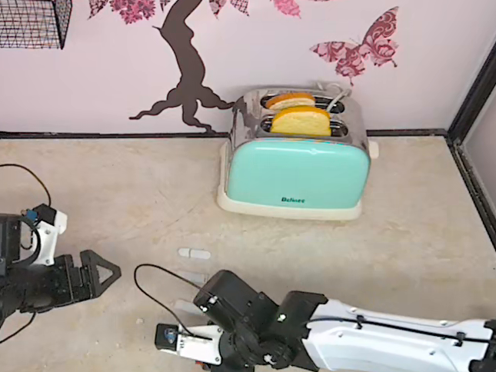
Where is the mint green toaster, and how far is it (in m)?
(289, 156), 0.983 m
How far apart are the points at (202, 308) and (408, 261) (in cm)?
52.2
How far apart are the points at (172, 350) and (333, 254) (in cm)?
42.7
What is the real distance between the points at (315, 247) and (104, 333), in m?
0.423
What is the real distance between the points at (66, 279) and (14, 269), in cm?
6.9
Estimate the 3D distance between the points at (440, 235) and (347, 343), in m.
0.611
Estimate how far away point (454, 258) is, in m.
1.032
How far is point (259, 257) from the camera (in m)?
1.035
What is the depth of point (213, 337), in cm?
76.2
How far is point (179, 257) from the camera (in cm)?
103.6
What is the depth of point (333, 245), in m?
1.050
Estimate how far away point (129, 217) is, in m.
1.097
